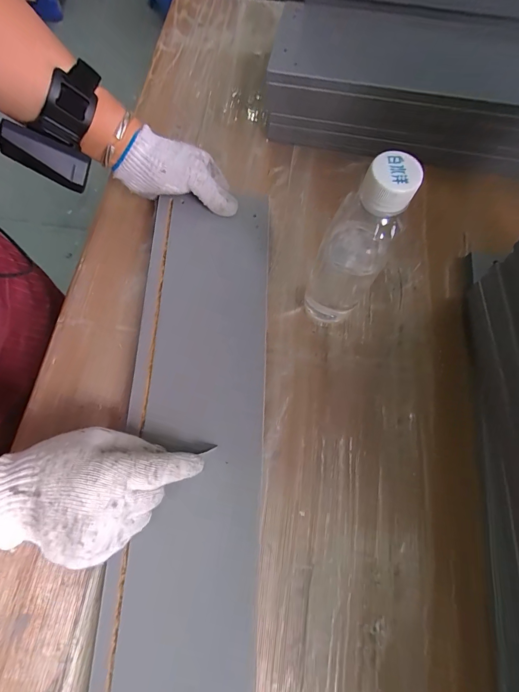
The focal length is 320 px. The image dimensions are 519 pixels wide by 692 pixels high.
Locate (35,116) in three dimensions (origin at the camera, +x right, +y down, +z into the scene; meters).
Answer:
(-0.200, -0.205, 0.286)

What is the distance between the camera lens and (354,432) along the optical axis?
318 millimetres

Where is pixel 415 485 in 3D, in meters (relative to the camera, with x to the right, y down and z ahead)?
(0.148, 0.133, 0.305)

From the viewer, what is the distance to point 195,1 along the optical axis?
0.530 metres

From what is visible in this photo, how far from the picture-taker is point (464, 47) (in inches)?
15.29

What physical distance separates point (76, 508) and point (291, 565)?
187 mm

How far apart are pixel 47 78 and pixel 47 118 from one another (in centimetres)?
3.0

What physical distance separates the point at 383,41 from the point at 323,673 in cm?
66.9

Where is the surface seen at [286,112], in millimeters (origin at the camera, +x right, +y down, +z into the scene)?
(34, -288, 396)

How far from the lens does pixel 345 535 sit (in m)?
0.291

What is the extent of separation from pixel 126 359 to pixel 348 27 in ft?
1.577

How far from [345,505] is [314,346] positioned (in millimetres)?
158

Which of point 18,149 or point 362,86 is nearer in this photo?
point 18,149

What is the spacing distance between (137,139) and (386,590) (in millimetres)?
476

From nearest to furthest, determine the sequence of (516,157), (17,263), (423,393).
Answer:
(423,393) → (516,157) → (17,263)

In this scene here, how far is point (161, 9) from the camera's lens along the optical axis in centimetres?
160.9

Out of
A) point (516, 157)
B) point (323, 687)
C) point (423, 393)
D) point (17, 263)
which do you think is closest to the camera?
point (323, 687)

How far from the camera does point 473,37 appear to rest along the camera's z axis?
37.2 cm

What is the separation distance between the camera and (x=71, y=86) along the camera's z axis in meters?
0.276

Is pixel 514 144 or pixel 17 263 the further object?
pixel 17 263

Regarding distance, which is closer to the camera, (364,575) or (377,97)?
(364,575)

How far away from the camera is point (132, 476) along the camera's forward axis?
23.2cm

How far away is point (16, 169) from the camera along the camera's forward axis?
3.772ft
